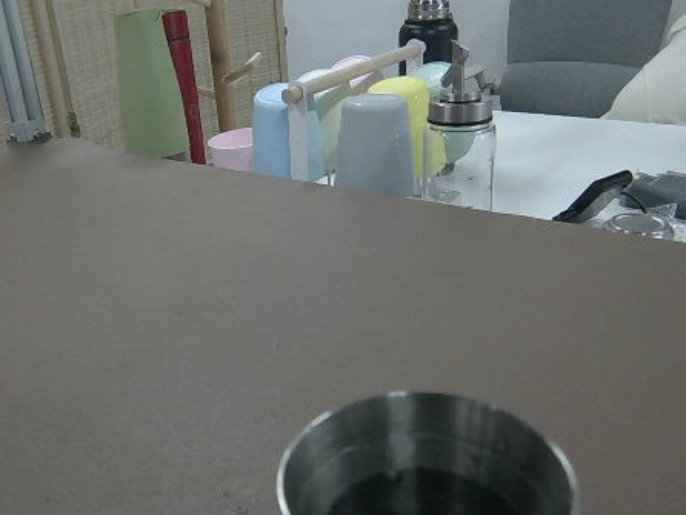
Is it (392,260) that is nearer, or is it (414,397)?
(414,397)

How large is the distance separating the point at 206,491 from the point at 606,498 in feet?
0.495

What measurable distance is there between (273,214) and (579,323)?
252 mm

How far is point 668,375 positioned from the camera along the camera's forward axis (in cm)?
33.8

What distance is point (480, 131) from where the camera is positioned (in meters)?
0.584

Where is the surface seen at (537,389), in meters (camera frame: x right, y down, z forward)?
(0.088, 0.060, 0.331)

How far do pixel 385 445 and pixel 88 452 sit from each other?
20.6 centimetres

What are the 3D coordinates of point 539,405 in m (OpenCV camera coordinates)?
(0.086, 0.066, 0.322)

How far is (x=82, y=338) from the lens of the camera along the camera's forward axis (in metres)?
0.388

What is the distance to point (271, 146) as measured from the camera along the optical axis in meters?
0.675

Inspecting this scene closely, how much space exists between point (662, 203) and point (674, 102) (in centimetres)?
43.9

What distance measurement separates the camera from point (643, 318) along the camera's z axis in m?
0.387

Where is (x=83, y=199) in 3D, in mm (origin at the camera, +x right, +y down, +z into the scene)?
(-223, -51, 605)

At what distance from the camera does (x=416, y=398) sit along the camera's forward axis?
13.8cm

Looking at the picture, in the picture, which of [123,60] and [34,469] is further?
[123,60]

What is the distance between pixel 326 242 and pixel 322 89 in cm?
21.6

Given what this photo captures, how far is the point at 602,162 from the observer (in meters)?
0.958

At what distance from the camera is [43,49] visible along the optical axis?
1.329 meters

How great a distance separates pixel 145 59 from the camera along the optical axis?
738mm

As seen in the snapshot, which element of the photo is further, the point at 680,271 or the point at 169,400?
the point at 680,271

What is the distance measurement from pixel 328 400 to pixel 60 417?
125 millimetres

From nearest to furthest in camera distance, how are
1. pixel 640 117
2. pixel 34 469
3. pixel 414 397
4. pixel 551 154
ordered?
1. pixel 414 397
2. pixel 34 469
3. pixel 551 154
4. pixel 640 117

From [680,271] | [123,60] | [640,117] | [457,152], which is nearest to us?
[680,271]
